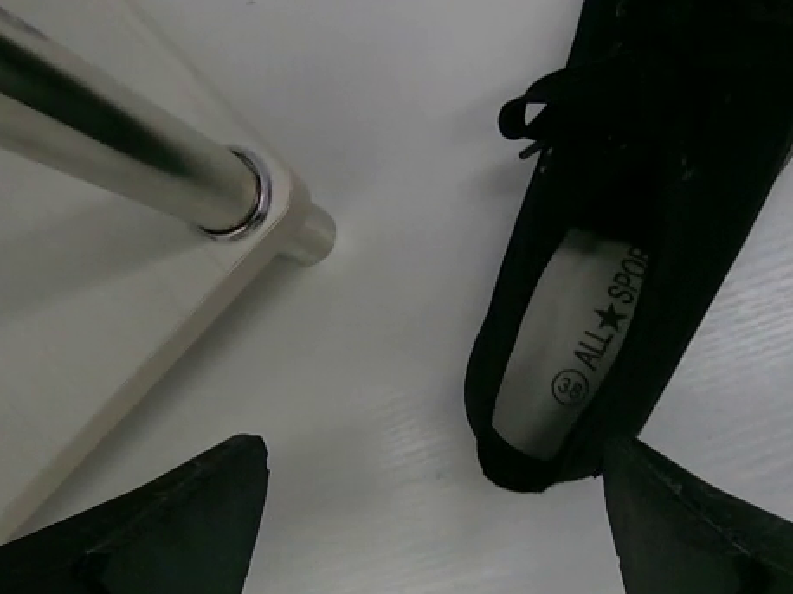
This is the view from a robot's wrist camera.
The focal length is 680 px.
Question: If this image were mirrored left-to-right, would the metal shelf leg seen at [92, 123] then be to the right or left of the black shoe seen at [679, 187]?
A) left
B) right
Answer: B

Question: From the camera, which is not to the right of the other, the black shoe seen at [679, 187] or the metal shelf leg seen at [92, 123]?
A) the metal shelf leg
B) the black shoe
Answer: A

